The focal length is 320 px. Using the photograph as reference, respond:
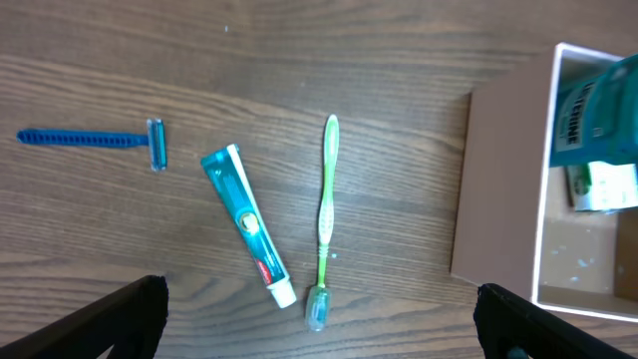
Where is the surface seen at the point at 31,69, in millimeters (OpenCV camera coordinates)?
(-245, -94, 272)

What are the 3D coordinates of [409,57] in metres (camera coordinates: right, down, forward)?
(0.089, -0.123, 0.323)

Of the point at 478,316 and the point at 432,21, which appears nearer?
the point at 478,316

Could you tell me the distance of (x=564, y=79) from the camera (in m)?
0.263

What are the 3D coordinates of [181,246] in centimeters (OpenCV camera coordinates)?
(-11.9, 5.7, 27.8)

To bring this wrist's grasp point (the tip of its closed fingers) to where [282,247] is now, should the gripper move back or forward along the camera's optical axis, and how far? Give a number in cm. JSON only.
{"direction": "forward", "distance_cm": 19.5}

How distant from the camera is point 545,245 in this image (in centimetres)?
32.6

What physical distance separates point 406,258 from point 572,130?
16.8 cm

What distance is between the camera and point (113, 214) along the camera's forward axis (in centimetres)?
27.2

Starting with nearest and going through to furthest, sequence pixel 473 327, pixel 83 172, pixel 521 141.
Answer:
1. pixel 521 141
2. pixel 83 172
3. pixel 473 327

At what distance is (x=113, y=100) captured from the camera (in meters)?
0.279

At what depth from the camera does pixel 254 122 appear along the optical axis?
296mm

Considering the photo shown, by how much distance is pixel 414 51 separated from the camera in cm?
32.4

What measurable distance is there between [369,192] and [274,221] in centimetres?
9.2

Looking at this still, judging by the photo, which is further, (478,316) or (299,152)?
(299,152)

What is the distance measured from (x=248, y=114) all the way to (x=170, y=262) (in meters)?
0.146

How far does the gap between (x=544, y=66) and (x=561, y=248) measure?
0.199 meters

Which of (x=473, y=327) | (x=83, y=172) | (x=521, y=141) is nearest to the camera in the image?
(x=521, y=141)

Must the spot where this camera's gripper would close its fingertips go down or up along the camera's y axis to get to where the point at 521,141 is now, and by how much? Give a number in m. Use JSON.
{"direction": "up", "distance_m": 0.063}

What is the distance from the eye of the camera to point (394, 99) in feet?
1.040

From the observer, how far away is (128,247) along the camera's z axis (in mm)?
272

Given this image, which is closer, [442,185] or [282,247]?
[282,247]

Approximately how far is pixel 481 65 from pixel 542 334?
330mm

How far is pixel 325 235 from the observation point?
0.945 ft

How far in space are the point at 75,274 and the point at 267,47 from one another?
25.7 cm

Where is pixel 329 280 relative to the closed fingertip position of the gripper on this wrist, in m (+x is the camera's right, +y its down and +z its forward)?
(0.010, 0.057, 0.199)

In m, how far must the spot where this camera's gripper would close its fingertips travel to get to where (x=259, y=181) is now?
0.206
